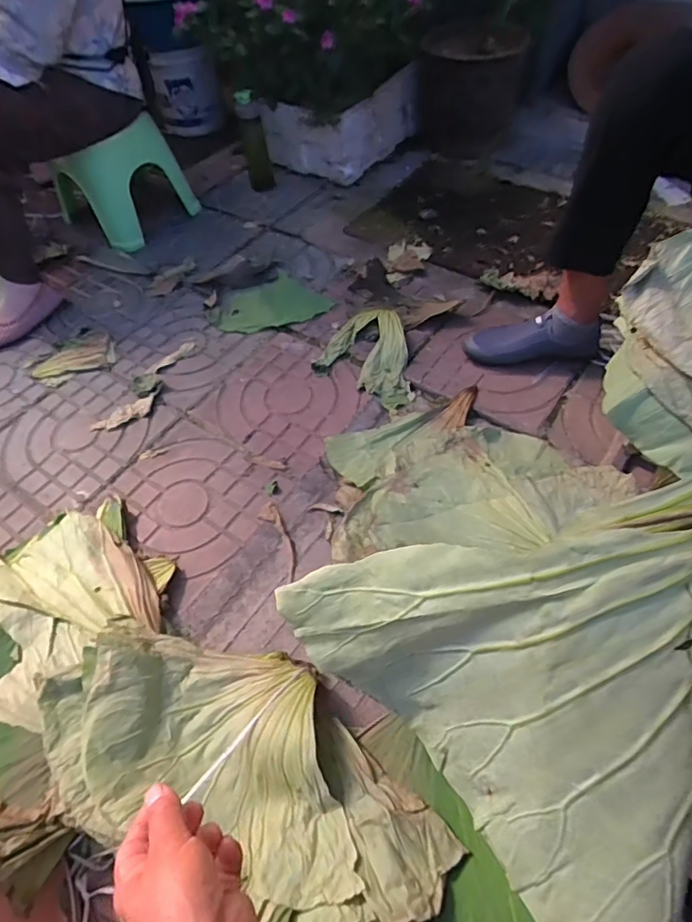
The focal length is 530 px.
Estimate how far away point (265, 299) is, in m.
1.242
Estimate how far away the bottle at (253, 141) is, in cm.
149.3
